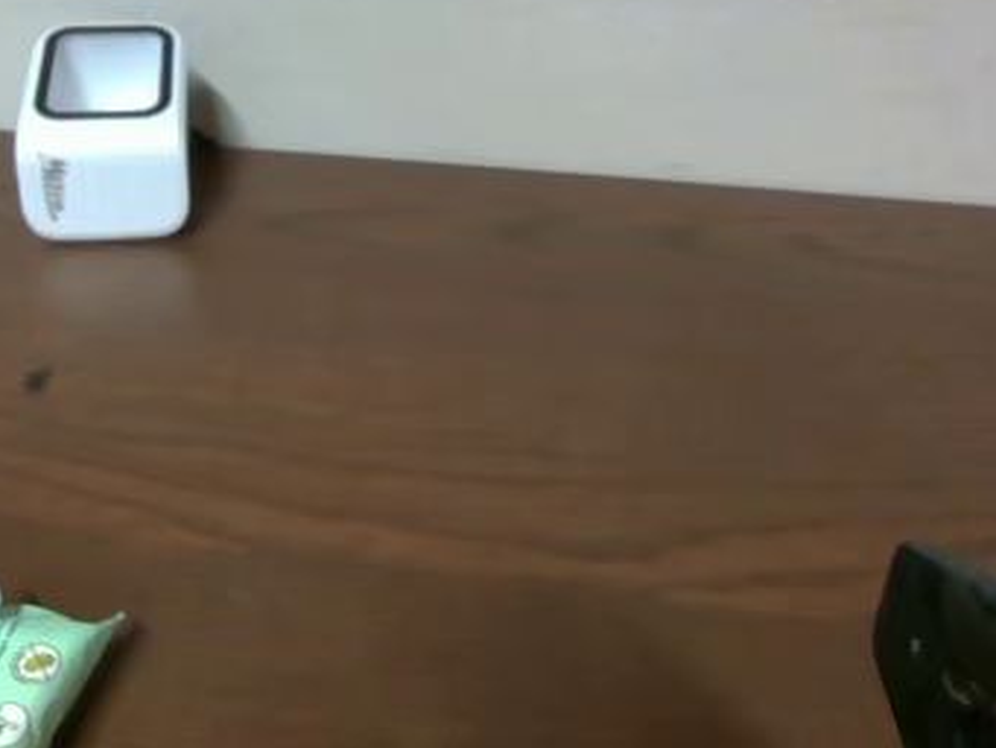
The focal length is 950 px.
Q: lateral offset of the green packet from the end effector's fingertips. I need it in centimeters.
10.0 centimetres to the left

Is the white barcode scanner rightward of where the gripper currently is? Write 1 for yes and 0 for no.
0

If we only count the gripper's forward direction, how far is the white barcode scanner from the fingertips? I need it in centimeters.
40.9 centimetres

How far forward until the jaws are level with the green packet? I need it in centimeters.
11.7 centimetres

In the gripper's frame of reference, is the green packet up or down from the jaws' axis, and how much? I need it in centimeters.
12.5 centimetres down

